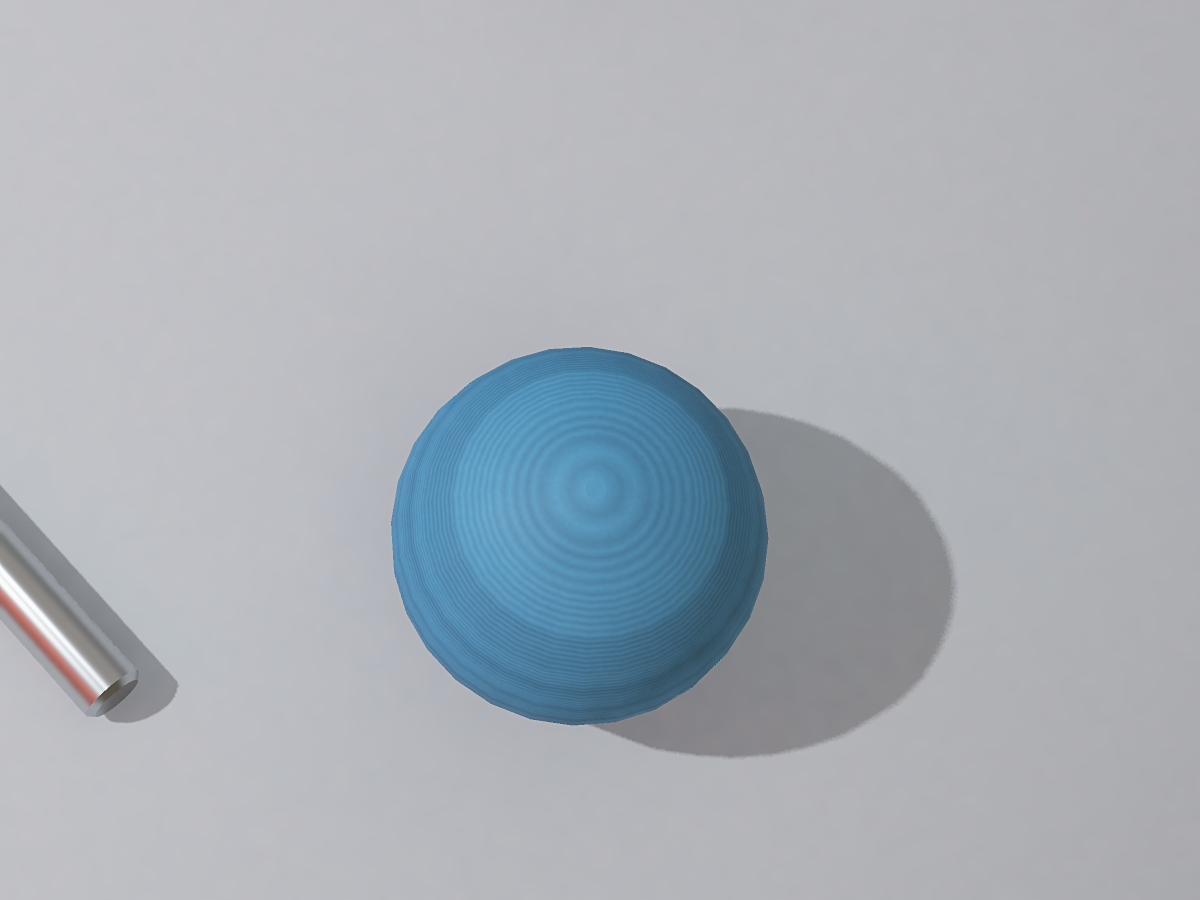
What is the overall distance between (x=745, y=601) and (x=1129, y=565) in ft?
0.275

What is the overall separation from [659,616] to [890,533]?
0.072m

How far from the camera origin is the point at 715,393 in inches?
13.28

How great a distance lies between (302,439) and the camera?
0.329m

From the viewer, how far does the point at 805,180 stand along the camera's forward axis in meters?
0.349

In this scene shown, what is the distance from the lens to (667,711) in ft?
1.056

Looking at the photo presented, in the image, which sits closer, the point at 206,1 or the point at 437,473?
the point at 437,473

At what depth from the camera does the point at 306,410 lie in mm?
330

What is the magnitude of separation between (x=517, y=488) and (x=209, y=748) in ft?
0.253

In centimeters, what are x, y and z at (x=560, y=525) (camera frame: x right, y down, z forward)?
(-0.5, 1.0, 27.1)

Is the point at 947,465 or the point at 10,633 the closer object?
the point at 10,633

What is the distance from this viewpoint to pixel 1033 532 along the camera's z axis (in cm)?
33.6

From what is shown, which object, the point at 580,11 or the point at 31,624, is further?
the point at 580,11

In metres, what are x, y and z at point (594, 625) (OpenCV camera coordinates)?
(-0.001, 0.024, 0.273)

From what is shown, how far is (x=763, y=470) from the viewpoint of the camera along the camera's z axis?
334 millimetres

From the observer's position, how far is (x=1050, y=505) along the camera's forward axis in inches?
13.28

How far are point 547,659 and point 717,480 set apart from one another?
1.37 inches
